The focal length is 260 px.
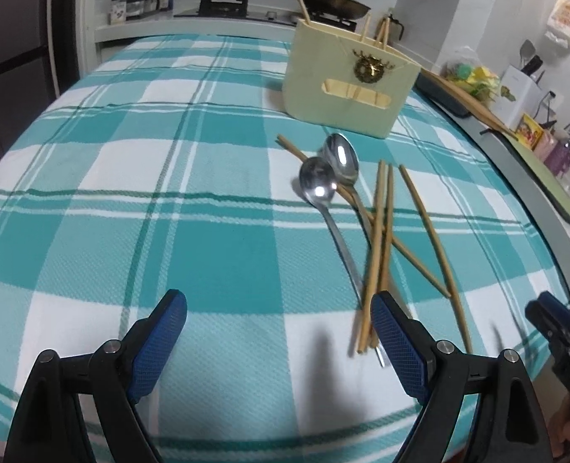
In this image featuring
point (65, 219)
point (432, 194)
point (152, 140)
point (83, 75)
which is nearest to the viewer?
point (65, 219)

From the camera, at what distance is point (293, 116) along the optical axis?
311mm

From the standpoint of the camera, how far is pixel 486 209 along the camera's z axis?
29.8 cm

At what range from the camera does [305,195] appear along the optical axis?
0.708 ft

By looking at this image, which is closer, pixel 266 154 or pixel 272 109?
pixel 266 154

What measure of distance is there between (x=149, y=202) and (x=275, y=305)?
4.87 inches

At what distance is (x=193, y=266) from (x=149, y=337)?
85 mm

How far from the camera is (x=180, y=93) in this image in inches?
12.00

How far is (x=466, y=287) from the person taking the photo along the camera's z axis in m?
0.198

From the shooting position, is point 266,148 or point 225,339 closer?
point 225,339

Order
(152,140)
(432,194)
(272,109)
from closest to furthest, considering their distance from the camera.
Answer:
(152,140), (432,194), (272,109)

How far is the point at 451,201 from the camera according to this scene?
0.283 m

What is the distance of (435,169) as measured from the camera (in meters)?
0.325

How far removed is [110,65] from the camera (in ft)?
1.202

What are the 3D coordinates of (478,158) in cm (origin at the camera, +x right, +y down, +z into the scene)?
(42.0, -15.4, 42.7)

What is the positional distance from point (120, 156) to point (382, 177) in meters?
0.269

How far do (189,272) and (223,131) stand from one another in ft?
0.564

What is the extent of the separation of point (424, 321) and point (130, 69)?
0.574m

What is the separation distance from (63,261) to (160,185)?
0.102 meters

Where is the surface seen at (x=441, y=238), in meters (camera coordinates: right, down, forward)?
(0.161, 0.009, 0.232)

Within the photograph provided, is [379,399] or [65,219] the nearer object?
[379,399]

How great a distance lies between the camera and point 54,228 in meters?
0.143

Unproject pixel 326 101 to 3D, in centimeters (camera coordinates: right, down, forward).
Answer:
(5.3, -16.1, 28.9)
